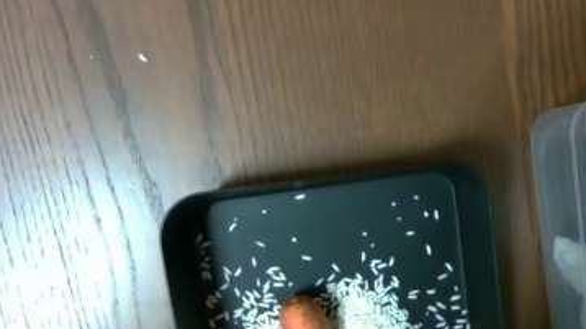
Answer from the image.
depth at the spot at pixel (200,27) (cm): 34
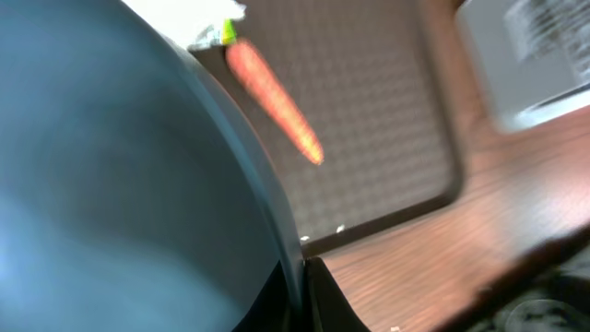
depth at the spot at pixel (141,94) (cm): 12
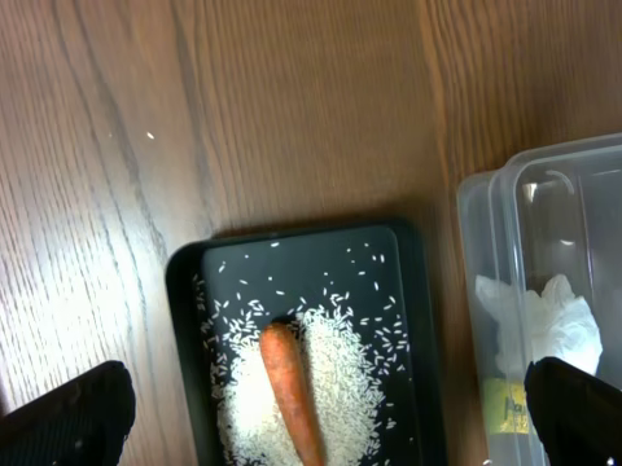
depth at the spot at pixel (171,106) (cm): 32
